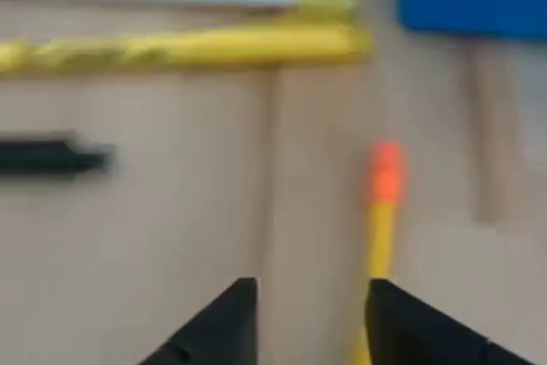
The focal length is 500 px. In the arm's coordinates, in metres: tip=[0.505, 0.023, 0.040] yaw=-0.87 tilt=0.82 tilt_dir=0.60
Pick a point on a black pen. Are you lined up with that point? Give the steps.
Black pen: at (17, 155)
Where the gripper would land if lowered vertically: (288, 338)
Gap right in the image ~ -0.085 m
Gap up in the image ~ 0.051 m
Image right, in the arm's axes = (cos(yaw), sin(yaw)) = (cos(-0.87), sin(-0.87)) = (0.645, -0.764)
Image up, in the arm's axes = (-sin(yaw), cos(yaw)) = (0.764, 0.645)
Move = gap right * image right + gap up * image up = -0.085 * (0.645, -0.764) + 0.051 * (0.764, 0.645) = (-0.016, 0.098) m
Goal = tip + move = (0.505, 0.023) + (-0.016, 0.098) = (0.489, 0.121) m
Length of the move = sqrt((-0.016)**2 + 0.098**2) = 0.099 m
Lined up (within 0.02 m)? 0.099 >= 0.02, so no
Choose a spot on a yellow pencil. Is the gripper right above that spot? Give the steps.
Yellow pencil: at (388, 153)
Where the gripper would land if lowered vertically: (288, 338)
Gap right in the image ~ 0.035 m
Gap up in the image ~ 0.065 m
Image right, in the arm's axes = (cos(yaw), sin(yaw)) = (cos(-0.87), sin(-0.87)) = (0.645, -0.764)
Image up, in the arm's axes = (-sin(yaw), cos(yaw)) = (0.764, 0.645)
Move = gap right * image right + gap up * image up = 0.035 * (0.645, -0.764) + 0.065 * (0.764, 0.645) = (0.072, 0.015) m
Goal = tip + move = (0.505, 0.023) + (0.072, 0.015) = (0.577, 0.038) m
Length of the move = sqrt(0.072**2 + 0.015**2) = 0.074 m
Lined up (within 0.02 m)? 0.074 >= 0.02, so no
